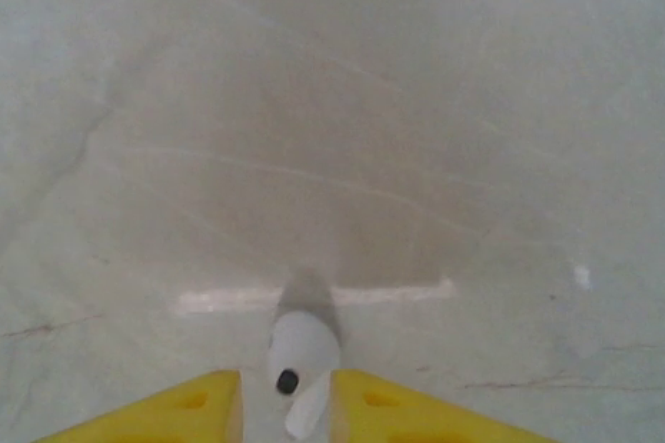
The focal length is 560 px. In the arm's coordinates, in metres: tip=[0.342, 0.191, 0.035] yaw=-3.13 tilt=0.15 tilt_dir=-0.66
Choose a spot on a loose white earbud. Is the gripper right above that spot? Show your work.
Loose white earbud: pixel (303, 365)
Where the gripper would land: (293, 338)
Error right in the image ≈ 0.003 m
Error up in the image ≈ -0.005 m
Image right, in the arm's axes = (cos(yaw), sin(yaw)) = (cos(-3.13), sin(-3.13)) = (-1.000, -0.012)
Image up, in the arm's axes = (-sin(yaw), cos(yaw)) = (0.012, -1.000)
Move = error right · image right + error up · image up = 0.003 · (-1.000, -0.012) + (-0.005) · (0.012, -1.000) = (-0.003, 0.005) m
Target = tip + move = (0.342, 0.191) + (-0.003, 0.005) = (0.339, 0.196) m
Distance to move = √((-0.003)² + 0.005²) = 0.006 m
Lined up (within 0.02 m)? 0.006 < 0.02, so yes
